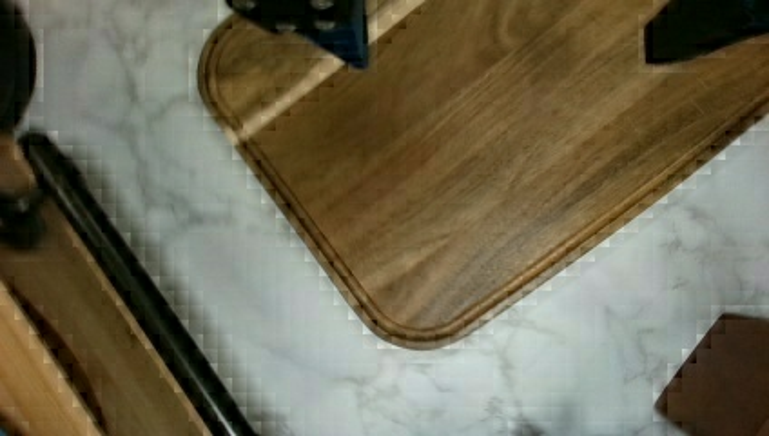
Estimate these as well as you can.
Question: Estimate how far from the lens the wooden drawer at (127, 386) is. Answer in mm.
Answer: About 366mm

